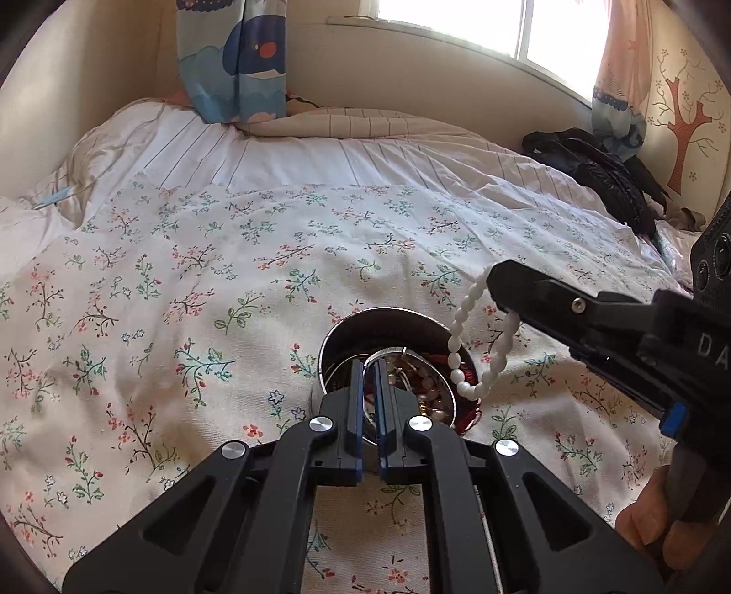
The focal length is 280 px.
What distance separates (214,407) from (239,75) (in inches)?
32.98

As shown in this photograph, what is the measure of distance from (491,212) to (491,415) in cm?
37.8

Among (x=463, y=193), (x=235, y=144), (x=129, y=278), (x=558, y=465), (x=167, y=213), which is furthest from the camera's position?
(x=235, y=144)

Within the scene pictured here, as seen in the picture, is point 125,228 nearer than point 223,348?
No

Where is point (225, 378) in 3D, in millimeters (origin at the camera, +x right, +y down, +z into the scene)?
(-86, 51, 156)

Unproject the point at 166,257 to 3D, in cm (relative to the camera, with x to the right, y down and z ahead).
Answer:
(-21.9, -4.4, 25.6)

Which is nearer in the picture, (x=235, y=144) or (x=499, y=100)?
(x=235, y=144)

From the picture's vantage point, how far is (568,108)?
30.22 inches

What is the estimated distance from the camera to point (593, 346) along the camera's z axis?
7.4cm

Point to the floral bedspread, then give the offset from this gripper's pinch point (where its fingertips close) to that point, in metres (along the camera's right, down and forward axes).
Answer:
(183, 293), offset (-0.164, -0.039, 0.090)

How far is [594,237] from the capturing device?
1.452 feet

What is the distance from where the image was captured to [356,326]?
0.178 m

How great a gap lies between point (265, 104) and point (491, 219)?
0.674 m

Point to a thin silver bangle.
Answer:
[402, 354]

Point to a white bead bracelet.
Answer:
[462,361]

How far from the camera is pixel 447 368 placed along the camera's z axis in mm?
174

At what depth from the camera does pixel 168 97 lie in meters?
0.522

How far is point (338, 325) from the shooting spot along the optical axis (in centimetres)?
16.4

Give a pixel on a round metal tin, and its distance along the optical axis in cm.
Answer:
(366, 325), 18.3 cm

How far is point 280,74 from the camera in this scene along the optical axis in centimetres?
59.8
